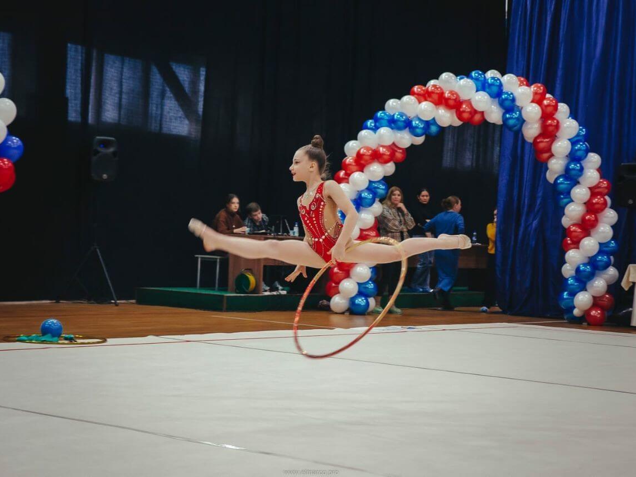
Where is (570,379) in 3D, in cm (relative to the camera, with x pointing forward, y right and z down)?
(498, 155, 87)

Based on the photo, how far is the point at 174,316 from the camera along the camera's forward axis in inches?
344

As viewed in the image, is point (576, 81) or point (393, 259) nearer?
point (393, 259)

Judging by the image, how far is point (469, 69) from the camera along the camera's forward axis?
48.6ft

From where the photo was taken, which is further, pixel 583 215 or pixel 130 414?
pixel 583 215

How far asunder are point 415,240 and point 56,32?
6.69 meters

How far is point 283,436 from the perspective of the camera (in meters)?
3.17

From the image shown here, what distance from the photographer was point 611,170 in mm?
10156

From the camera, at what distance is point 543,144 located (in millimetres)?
9726

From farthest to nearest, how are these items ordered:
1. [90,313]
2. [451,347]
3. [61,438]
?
[90,313]
[451,347]
[61,438]

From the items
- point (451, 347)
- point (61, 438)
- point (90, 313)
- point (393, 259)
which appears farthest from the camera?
point (90, 313)

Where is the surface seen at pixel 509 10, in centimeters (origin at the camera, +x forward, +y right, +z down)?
(1489, 353, -420)

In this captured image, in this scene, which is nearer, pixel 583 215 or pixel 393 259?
pixel 393 259

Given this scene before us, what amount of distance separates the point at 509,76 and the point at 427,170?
464 centimetres

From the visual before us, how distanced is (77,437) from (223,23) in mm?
9508

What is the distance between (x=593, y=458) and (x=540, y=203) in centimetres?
816

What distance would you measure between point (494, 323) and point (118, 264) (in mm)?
4935

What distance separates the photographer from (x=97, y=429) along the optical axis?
3.14 metres

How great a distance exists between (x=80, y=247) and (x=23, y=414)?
724 centimetres

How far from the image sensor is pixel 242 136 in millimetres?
12007

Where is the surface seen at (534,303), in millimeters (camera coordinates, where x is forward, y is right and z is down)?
(10900, 2911, 879)

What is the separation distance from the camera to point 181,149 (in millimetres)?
11328

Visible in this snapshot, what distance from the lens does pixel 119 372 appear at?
4553 mm
